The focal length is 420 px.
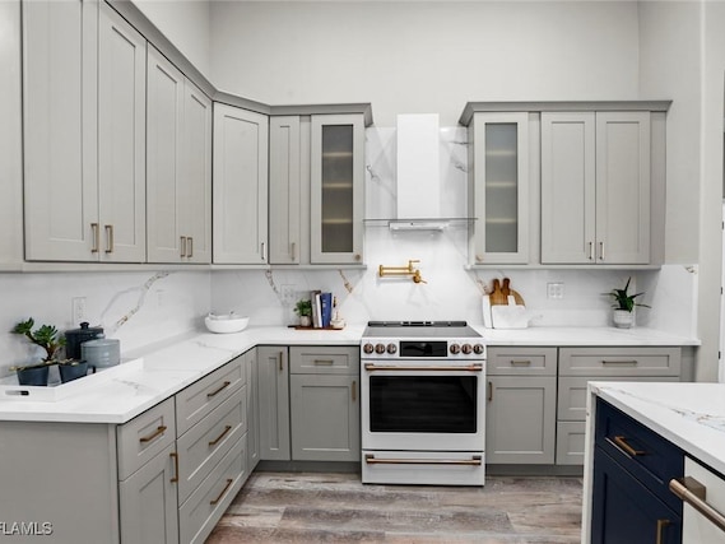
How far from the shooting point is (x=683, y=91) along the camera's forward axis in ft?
8.95

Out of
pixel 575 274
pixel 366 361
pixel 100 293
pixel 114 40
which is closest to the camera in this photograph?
pixel 114 40

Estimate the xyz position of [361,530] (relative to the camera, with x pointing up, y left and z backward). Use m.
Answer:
(-1.37, 0.01, -2.24)

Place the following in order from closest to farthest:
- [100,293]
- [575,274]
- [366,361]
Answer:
[100,293]
[366,361]
[575,274]

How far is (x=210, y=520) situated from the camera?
82.1 inches

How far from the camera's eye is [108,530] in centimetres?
141

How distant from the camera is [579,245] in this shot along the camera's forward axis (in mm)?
2946

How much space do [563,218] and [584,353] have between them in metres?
0.94

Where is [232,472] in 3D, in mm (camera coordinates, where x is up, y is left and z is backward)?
(-1119, 725, -2383)

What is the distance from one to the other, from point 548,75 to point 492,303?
6.10 feet

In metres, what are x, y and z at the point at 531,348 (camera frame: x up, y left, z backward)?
(-0.49, -1.09, -2.69)

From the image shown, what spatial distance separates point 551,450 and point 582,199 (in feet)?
5.62

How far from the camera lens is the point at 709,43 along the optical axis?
101 inches

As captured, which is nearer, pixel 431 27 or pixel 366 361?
pixel 366 361

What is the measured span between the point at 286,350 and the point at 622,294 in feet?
8.20

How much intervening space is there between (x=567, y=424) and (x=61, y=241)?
9.38 feet

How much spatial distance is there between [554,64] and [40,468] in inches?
155

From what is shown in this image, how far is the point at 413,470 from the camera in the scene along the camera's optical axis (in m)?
2.66

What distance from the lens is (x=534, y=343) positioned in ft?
8.74

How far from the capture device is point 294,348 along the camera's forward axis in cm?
278

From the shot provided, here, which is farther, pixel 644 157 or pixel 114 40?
pixel 644 157

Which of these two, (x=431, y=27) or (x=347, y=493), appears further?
(x=431, y=27)

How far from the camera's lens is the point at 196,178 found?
2.55m
